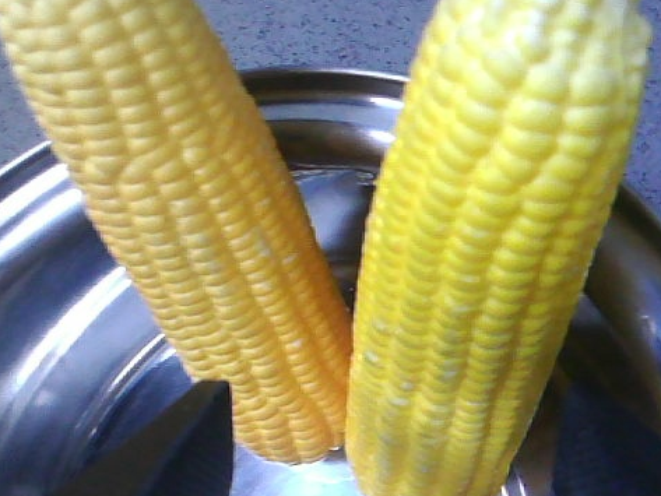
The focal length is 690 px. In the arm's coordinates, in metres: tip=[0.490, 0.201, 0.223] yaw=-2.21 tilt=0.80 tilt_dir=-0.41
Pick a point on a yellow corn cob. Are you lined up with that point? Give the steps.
Yellow corn cob: pixel (137, 97)
Where the gripper would land, going straight down: (444, 466)
Gap right in the image: about -0.051 m
Gap up in the image: about 0.063 m
Image right, in the arm's axes = (cos(yaw), sin(yaw)) = (cos(-2.21), sin(-2.21)) = (-0.597, -0.803)
Image up, in the arm's axes = (-sin(yaw), cos(yaw)) = (0.803, -0.597)
Move = gap right * image right + gap up * image up = -0.051 * (-0.597, -0.803) + 0.063 * (0.803, -0.597) = (0.081, 0.003) m
New position = tip + move = (0.490, 0.201) + (0.081, 0.003) = (0.571, 0.204) m
Length of the move = sqrt(0.081^2 + 0.003^2) = 0.081 m
Lined up (within 0.02 m)? 0.081 >= 0.02, so no
